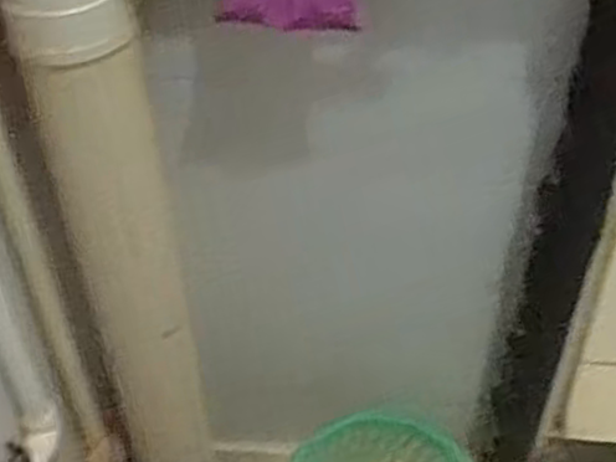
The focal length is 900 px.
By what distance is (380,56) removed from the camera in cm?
96.0

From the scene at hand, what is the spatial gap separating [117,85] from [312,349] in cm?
66.7

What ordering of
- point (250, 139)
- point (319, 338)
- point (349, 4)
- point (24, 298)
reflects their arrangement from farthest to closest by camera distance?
point (319, 338), point (250, 139), point (24, 298), point (349, 4)

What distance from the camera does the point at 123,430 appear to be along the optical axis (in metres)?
1.233

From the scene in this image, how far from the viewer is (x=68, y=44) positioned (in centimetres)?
73.9

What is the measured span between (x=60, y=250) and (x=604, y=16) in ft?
1.891

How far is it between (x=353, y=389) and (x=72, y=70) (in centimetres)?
76.8

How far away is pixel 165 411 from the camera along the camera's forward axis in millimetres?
1139

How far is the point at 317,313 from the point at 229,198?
0.247m

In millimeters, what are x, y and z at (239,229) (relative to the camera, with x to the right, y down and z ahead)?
(-91, -3, 1182)

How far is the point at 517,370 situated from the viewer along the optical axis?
118.7 centimetres

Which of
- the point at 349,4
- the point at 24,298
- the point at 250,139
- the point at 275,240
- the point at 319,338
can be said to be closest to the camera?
the point at 349,4

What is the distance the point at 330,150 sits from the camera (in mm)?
1075

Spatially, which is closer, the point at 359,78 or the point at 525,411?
the point at 359,78

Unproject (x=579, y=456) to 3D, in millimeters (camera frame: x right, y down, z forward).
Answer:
(419, 348, 1439)

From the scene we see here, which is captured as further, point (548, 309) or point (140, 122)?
point (548, 309)

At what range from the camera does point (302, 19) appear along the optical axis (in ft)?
2.555

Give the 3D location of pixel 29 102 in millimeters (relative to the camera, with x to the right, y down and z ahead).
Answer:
(-251, -115, 794)

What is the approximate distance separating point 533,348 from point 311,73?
44.7 cm

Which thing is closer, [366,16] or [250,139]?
[366,16]

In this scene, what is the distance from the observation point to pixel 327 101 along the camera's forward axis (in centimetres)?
101.9

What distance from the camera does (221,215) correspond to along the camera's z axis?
116.2 centimetres

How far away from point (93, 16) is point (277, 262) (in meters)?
0.558
